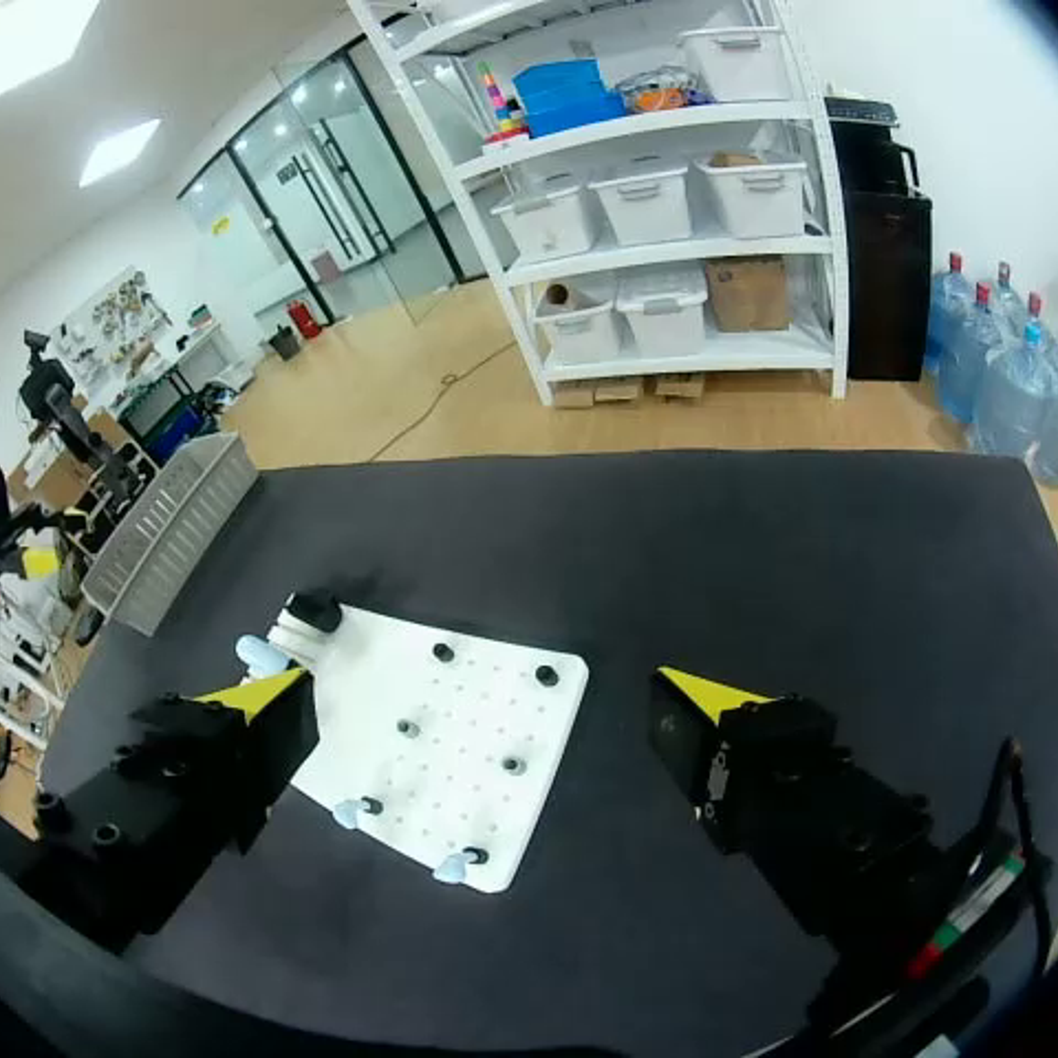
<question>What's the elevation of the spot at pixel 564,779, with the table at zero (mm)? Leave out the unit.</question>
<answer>0</answer>
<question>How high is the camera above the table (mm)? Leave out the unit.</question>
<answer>274</answer>
